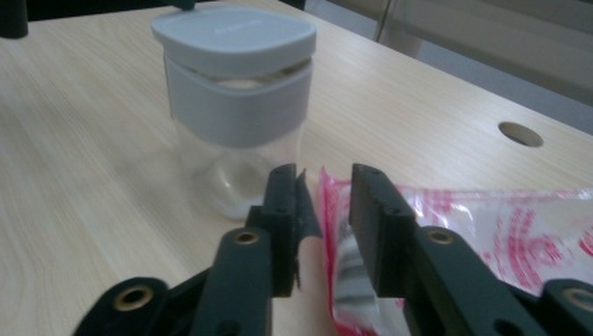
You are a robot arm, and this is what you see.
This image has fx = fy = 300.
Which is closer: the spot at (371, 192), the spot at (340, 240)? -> spot at (371, 192)
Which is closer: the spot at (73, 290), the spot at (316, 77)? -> spot at (73, 290)
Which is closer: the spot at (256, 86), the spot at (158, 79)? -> spot at (256, 86)
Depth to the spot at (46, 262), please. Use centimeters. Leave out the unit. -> 17.7
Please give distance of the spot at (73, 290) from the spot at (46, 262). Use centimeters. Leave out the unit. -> 2.8
